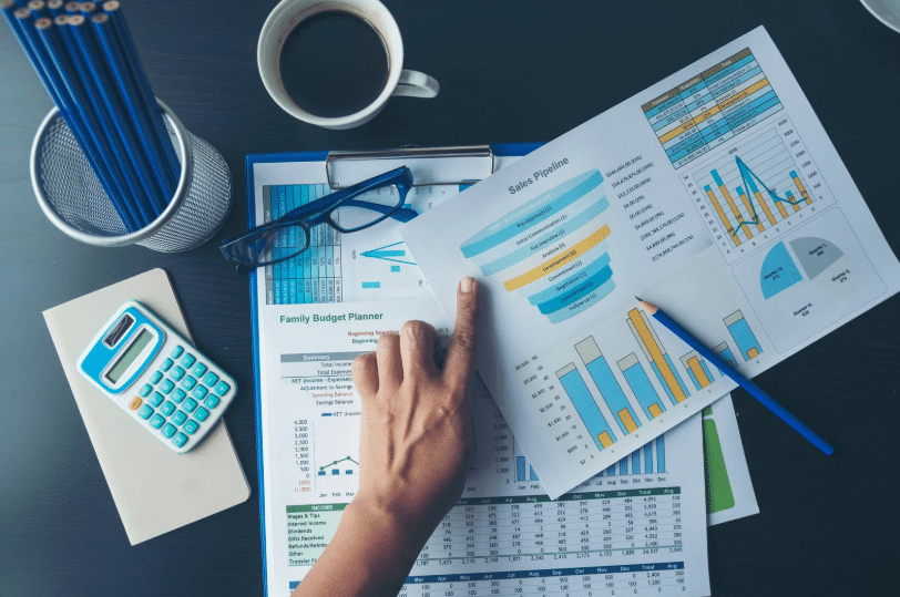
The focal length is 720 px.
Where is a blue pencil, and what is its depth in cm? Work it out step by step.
Location: (85, 119)
Edge pixels: (41, 19), (136, 227)
Apparent size = sqrt((136 - 41)^2 + (227 - 19)^2) = 229 px
True size ≈ 12.2 cm
Depth = focal length * true size / apparent size = 720 * 12.2 / 229 = 38.4 cm
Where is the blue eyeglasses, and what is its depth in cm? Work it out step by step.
Location: (323, 213)
Edge pixels: (225, 257), (411, 186)
Apparent size = sqrt((411 - 225)^2 + (257 - 186)^2) = 199 px
True size ≈ 14.2 cm
Depth = focal length * true size / apparent size = 720 * 14.2 / 199 = 51.4 cm
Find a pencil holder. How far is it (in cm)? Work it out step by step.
Location: (98, 209)
Edge pixels: (31, 178), (231, 205)
Apparent size = sqrt((231 - 31)^2 + (205 - 178)^2) = 202 px
True size ≈ 12.4 cm
Depth = focal length * true size / apparent size = 720 * 12.4 / 202 = 44.2 cm
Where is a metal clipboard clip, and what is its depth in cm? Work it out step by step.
Location: (416, 163)
Edge pixels: (325, 167), (493, 163)
Apparent size = sqrt((493 - 325)^2 + (167 - 163)^2) = 168 px
True size ≈ 12.0 cm
Depth = focal length * true size / apparent size = 720 * 12.0 / 168 = 51.4 cm
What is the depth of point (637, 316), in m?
0.528
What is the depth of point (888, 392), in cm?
54.1
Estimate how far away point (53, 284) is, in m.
0.522
